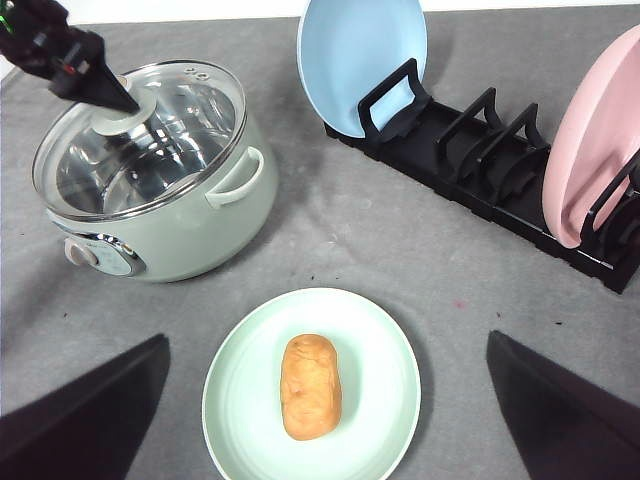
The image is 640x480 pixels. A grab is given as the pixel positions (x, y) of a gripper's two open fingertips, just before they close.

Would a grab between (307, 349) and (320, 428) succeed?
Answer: No

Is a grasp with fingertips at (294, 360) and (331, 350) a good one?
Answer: No

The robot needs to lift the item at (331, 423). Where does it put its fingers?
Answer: [[275, 391], [352, 382]]

